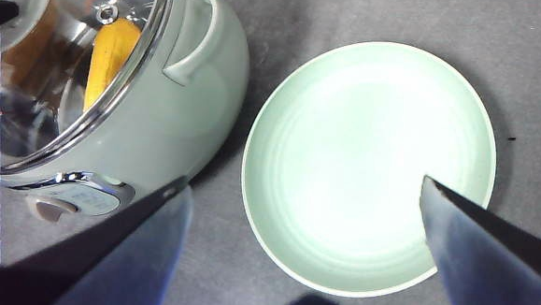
side shift to align with the plate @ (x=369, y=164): Right by 52 mm
fingertip closer (the yellow-orange corn or the steamer): The steamer
remaining stroke from the jaw tips to the plate: 186 mm
